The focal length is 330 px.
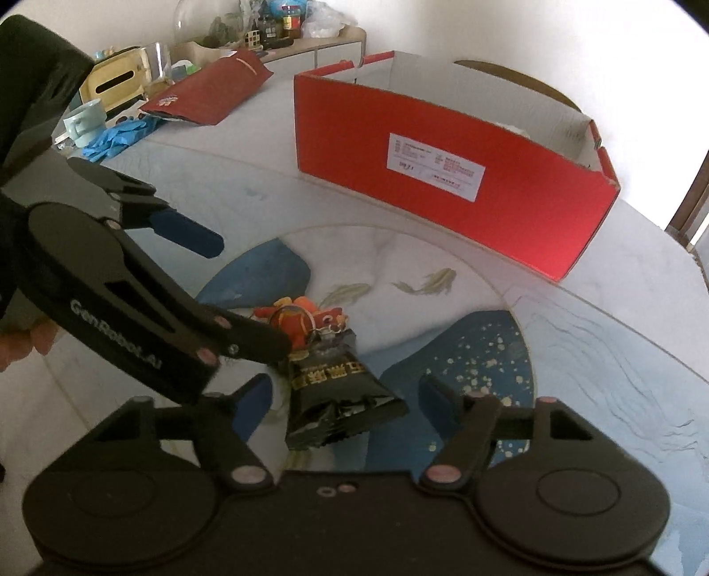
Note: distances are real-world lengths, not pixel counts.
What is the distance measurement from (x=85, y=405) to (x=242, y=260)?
0.163 m

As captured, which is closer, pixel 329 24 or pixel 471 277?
pixel 471 277

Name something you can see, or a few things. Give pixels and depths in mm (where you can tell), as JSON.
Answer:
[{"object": "red envelope", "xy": [208, 88], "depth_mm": 433}, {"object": "keychain", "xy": [301, 319], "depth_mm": 192}, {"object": "packet", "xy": [336, 390], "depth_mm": 134}, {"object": "mug", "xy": [84, 122]}]

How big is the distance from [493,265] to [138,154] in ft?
1.556

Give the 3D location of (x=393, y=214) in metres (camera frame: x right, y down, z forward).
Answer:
(0.041, -0.078, 0.285)

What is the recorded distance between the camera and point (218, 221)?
0.275 metres

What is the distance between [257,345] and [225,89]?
0.515 meters

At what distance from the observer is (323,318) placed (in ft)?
0.639

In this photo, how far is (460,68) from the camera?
318 mm

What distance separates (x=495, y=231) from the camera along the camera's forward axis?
24.9 centimetres

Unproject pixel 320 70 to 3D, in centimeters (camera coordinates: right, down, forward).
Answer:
(-2.5, -22.1, 25.7)

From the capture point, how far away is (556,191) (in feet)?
0.622

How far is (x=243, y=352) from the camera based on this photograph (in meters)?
0.134

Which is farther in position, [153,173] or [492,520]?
[153,173]

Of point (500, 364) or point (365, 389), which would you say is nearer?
point (365, 389)

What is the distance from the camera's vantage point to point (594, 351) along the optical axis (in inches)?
8.08

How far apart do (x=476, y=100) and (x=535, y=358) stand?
1.071 ft

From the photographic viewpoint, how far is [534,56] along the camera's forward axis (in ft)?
2.234
